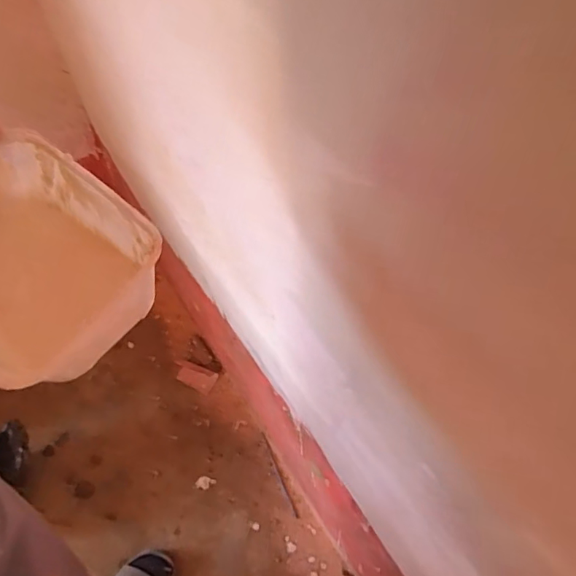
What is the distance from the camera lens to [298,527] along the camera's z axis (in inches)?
44.32

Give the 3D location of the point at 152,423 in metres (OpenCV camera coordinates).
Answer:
(-0.372, 0.374, 1.316)

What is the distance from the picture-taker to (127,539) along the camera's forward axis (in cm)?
112.8

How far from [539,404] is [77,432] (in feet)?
4.304

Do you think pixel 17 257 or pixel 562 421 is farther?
pixel 17 257

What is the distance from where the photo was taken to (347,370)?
0.489 meters

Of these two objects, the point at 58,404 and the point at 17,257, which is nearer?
the point at 17,257

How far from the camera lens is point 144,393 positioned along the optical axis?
138.4cm

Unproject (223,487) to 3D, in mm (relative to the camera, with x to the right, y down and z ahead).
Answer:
(-162, 499, 1199)

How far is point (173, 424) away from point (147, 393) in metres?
0.135

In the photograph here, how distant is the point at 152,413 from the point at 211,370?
0.647ft

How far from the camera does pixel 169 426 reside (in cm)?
130.7

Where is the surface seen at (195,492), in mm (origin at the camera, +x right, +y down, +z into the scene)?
(-230, 509, 1192)

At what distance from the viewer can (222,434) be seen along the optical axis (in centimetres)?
128.4

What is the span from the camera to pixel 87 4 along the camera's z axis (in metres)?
1.007

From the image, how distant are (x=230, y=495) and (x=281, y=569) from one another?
0.206 m

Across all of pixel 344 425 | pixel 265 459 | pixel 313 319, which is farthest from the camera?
pixel 265 459

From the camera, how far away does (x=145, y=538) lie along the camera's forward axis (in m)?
1.128

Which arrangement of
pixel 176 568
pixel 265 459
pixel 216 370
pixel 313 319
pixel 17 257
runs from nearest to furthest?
pixel 17 257
pixel 313 319
pixel 176 568
pixel 265 459
pixel 216 370

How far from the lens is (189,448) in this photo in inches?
49.91

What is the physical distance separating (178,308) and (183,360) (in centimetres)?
19.1

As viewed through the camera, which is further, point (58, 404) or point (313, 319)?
point (58, 404)

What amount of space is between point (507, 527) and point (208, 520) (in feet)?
3.143
